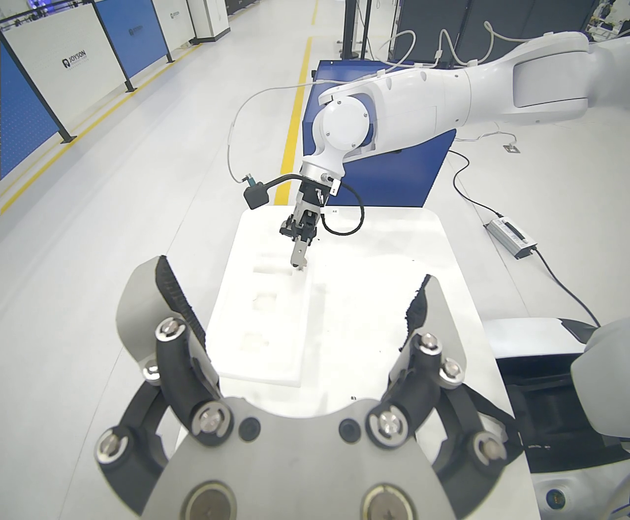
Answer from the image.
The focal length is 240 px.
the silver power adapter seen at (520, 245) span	28.3 cm
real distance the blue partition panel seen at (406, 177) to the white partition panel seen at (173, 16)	589.9 cm
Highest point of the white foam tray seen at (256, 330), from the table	3.8 cm
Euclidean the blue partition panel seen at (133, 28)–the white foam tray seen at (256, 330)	498.9 cm
